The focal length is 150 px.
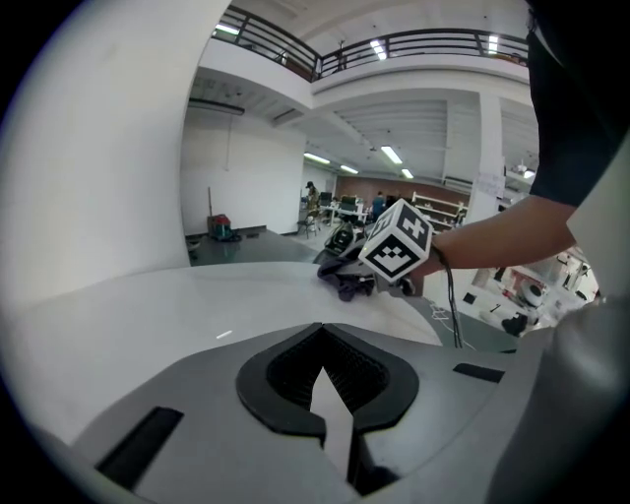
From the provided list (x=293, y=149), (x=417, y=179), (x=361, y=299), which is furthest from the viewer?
(x=417, y=179)

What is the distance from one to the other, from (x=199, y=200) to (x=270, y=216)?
1617 mm

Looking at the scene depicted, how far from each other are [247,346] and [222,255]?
241.9cm

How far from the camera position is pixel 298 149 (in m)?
3.388

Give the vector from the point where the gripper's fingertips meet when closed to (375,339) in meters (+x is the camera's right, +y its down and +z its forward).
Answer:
(0.027, 0.001, -0.029)

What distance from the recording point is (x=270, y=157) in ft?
9.787

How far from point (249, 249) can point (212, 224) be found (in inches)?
39.64

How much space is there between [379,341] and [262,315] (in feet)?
0.670

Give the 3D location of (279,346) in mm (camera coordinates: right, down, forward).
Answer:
(-22, 52, 71)

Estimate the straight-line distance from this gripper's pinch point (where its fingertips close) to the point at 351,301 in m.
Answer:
0.190

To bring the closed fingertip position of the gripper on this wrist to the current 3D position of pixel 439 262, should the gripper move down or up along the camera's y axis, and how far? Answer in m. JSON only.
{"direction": "up", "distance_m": 0.036}

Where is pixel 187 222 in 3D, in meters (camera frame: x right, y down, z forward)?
(-2.436, -0.524, 2.224)

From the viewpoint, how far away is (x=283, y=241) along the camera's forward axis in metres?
2.960

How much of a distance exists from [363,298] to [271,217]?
3.607 metres

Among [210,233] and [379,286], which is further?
[210,233]

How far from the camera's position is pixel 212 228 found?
8.197ft

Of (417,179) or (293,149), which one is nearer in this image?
(293,149)

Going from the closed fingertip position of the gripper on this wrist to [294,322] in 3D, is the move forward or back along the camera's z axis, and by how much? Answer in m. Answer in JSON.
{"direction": "forward", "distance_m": 0.114}

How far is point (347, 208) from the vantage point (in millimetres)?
4609

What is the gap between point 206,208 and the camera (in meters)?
2.412

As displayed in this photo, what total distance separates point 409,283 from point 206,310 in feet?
1.151

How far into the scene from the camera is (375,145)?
3.461 meters

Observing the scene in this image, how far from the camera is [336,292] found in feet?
1.002

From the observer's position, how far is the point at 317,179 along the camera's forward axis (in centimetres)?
452.9

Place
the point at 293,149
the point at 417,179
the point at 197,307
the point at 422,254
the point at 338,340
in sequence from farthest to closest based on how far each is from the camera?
the point at 417,179
the point at 293,149
the point at 197,307
the point at 422,254
the point at 338,340

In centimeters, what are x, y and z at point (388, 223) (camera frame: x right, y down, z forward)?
(8.3, -3.2, 16.7)

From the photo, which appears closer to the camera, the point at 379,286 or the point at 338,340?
the point at 338,340
